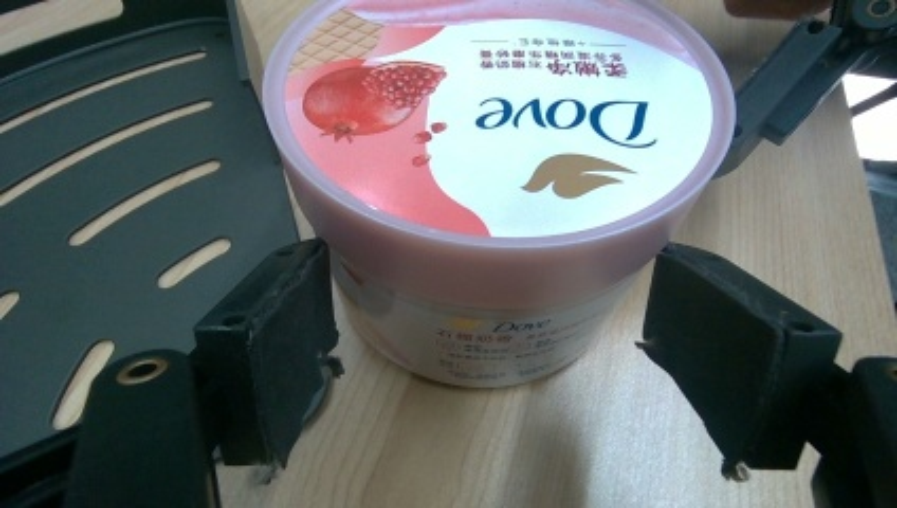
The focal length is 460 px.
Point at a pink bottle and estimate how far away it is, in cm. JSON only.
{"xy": [502, 132], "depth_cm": 7.7}
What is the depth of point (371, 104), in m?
0.080
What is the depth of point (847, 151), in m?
0.190
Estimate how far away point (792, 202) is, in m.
0.174
